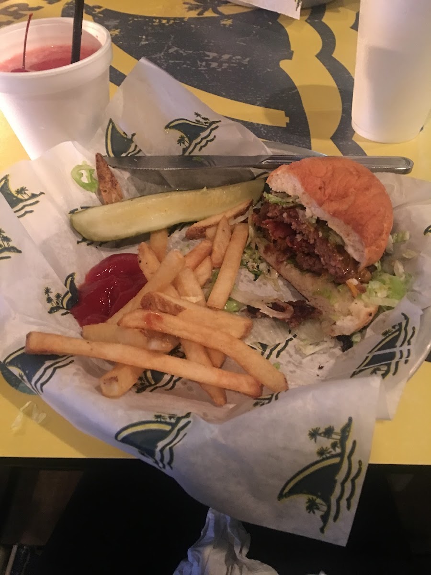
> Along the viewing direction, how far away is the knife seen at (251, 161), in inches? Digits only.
16.0
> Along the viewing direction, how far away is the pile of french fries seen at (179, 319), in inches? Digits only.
12.5
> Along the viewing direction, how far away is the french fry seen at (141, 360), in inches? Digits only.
12.0
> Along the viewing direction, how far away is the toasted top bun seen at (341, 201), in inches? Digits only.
14.3
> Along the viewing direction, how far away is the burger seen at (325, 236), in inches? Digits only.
14.9
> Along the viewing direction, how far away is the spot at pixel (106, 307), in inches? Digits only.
14.2
